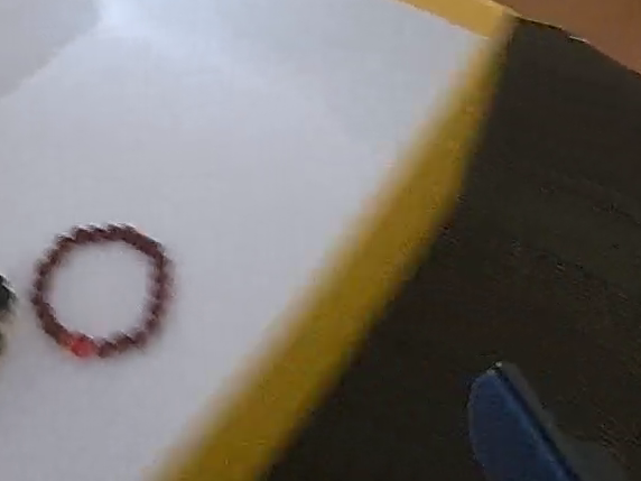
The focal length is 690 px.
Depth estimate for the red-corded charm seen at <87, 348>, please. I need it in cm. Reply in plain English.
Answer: Seen from the camera, the red-corded charm seen at <87, 348> lies at a depth of 28.1 centimetres.
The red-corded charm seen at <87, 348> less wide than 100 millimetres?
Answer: yes
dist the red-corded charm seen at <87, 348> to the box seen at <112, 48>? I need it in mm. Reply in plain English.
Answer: Going straight from the red-corded charm seen at <87, 348> to the box seen at <112, 48> covers 192 millimetres.
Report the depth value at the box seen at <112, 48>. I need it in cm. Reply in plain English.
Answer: The range from the camera to the box seen at <112, 48> is 40.0 centimetres.
